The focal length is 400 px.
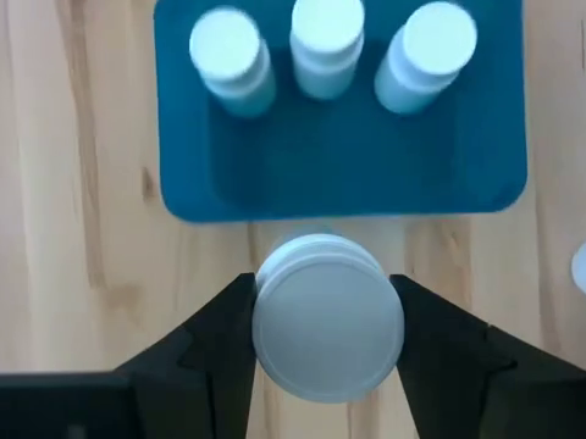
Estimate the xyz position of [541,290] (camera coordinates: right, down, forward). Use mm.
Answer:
(184, 53, 294)

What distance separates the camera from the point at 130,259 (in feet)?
0.989

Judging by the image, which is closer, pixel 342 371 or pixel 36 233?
pixel 342 371

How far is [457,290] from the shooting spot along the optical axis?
11.60 inches

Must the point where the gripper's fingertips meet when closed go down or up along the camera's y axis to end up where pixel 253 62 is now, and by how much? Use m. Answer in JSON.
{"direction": "up", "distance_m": 0.100}

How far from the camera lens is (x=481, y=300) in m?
0.294

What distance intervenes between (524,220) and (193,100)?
254 mm

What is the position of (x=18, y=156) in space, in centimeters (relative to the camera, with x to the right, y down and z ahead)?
(-21.8, -5.0, 30.8)

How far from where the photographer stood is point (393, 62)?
21.4 centimetres

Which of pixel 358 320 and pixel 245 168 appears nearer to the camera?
pixel 358 320

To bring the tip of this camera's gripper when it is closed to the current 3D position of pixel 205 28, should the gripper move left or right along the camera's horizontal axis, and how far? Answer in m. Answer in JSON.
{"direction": "left", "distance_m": 0.053}

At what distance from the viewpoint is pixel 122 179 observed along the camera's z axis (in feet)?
0.998

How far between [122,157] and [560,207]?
0.335 m

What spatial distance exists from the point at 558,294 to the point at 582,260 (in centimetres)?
3.3

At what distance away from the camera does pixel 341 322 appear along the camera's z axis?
9.5cm

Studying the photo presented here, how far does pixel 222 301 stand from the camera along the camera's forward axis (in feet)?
0.281

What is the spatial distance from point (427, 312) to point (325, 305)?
2.4 cm

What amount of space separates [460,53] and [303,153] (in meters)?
0.124

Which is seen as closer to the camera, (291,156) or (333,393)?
(333,393)

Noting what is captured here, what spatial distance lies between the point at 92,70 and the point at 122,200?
0.107 meters

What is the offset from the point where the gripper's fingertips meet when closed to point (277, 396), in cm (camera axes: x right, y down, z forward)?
(-2.0, 11.5, 19.0)

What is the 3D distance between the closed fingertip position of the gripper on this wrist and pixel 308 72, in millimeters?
157

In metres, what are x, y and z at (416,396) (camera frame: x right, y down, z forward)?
(0.027, 0.038, 0.085)

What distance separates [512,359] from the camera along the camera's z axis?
0.203ft

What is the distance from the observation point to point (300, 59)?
216 mm
